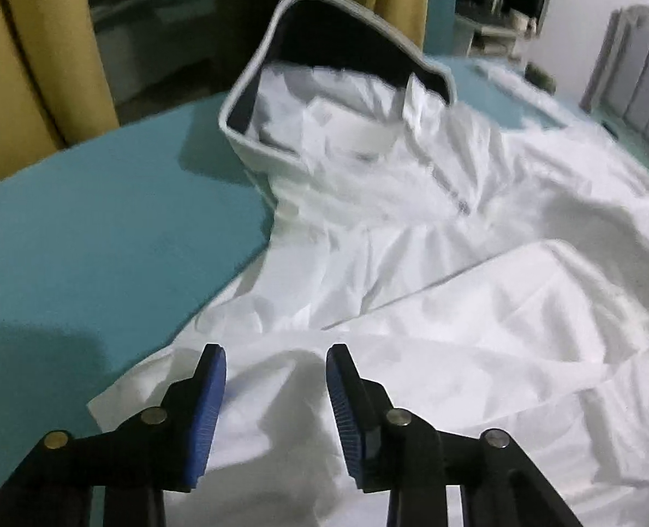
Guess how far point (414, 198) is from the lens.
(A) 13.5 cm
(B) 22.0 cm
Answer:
B
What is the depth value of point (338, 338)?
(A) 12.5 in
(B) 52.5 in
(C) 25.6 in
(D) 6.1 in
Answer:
D
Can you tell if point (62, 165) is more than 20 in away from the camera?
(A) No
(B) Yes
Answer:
A
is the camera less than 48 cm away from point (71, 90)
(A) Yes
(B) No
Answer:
A
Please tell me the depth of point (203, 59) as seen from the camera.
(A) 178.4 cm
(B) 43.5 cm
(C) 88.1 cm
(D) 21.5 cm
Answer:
C
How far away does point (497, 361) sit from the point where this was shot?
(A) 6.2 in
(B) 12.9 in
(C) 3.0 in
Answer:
A
